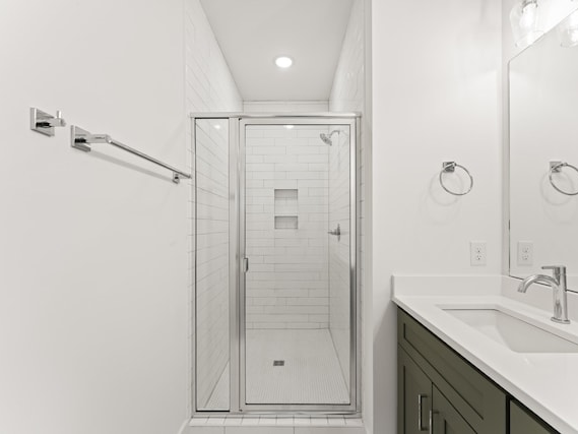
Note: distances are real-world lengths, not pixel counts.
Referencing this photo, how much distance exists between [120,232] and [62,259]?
1.10 ft

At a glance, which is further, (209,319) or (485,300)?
(209,319)

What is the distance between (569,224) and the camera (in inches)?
56.3

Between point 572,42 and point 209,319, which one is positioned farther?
point 209,319

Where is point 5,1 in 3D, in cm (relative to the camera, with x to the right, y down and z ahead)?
(-58, -44, 82)

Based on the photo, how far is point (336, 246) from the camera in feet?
7.60

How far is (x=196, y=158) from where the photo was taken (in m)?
2.30

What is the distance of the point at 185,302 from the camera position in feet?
7.02

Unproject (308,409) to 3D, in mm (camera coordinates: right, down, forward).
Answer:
(113, 1109, 2248)

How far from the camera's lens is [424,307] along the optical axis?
163 cm

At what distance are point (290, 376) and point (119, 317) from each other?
130 centimetres

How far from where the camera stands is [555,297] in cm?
137

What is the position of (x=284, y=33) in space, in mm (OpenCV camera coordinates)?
(-29, -1381, 2928)

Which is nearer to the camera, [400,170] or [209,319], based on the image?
[400,170]

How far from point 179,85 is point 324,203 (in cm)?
103

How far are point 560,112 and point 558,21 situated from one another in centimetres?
36

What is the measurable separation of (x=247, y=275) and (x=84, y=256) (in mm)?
1266

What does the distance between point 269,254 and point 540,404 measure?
5.62 feet

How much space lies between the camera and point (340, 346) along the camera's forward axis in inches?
91.0

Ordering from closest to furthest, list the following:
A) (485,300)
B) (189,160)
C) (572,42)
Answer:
(572,42), (485,300), (189,160)

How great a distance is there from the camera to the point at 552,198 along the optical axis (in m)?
1.52

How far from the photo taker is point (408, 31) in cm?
190

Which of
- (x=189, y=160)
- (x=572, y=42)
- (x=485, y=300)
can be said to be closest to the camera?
(x=572, y=42)
